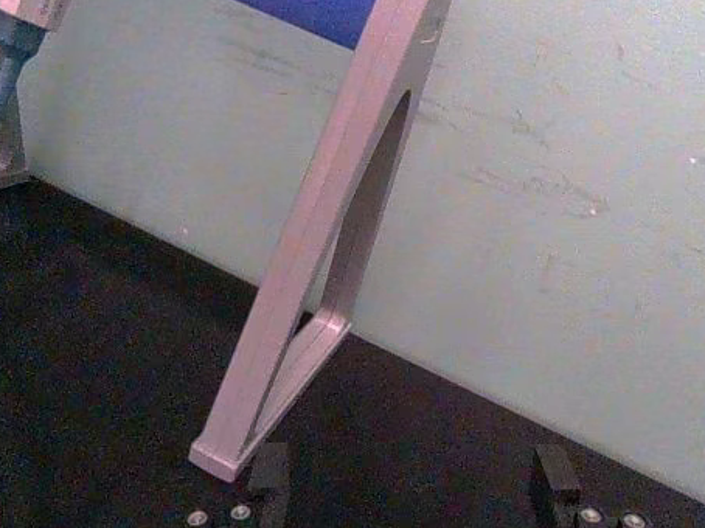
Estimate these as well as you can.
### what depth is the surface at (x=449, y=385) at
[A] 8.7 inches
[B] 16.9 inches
B

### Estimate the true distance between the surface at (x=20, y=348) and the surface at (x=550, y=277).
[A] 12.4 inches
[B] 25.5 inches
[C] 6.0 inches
A

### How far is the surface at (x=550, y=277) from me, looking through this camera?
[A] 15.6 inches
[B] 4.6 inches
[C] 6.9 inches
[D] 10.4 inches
A

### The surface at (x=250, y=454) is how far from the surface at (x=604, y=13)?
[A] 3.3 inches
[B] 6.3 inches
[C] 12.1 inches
C

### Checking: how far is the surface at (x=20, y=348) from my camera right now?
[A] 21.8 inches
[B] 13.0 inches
B

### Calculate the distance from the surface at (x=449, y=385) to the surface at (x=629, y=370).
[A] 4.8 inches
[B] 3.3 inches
A

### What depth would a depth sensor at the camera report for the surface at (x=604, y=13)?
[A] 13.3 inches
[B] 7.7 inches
A

